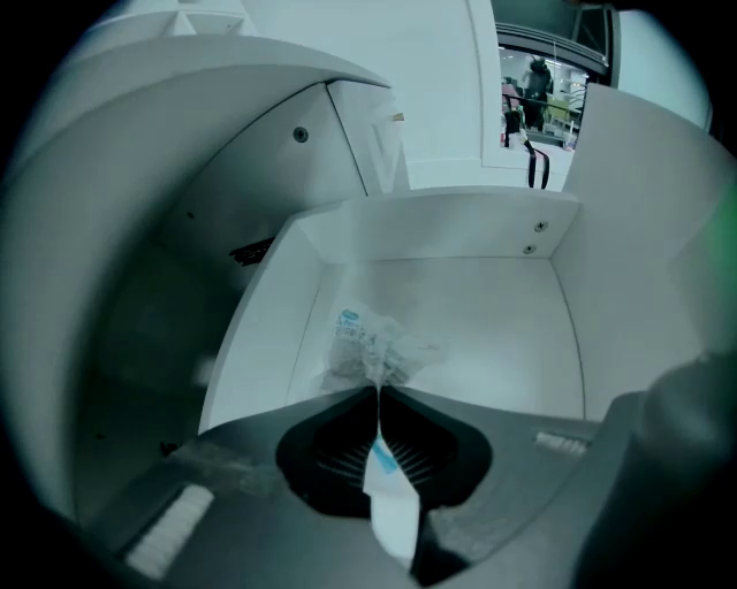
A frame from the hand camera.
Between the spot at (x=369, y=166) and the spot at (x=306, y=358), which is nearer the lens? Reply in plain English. For the spot at (x=306, y=358) versus the spot at (x=369, y=166), closer to the camera is the spot at (x=369, y=166).
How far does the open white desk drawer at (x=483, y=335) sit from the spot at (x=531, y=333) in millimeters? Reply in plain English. As the crow flies, the spot at (x=531, y=333) to the open white desk drawer at (x=483, y=335) is 47 mm.
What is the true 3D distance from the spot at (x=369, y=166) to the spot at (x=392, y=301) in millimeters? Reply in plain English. The distance of the spot at (x=369, y=166) from the spot at (x=392, y=301) is about 134 mm.
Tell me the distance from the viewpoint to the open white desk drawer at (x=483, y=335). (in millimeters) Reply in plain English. The range from the camera to the open white desk drawer at (x=483, y=335) is 141 mm.
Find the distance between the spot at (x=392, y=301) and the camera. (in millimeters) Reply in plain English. The depth at the spot at (x=392, y=301) is 182 mm.
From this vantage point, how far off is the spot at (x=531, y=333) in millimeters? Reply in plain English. The distance from the camera to the spot at (x=531, y=333) is 124 mm.
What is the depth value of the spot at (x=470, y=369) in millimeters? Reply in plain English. Measured from the camera, the spot at (x=470, y=369) is 134 mm away.
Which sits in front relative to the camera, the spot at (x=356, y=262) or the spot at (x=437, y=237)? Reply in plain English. Of the spot at (x=356, y=262) and the spot at (x=437, y=237), the shallower in depth is the spot at (x=437, y=237).
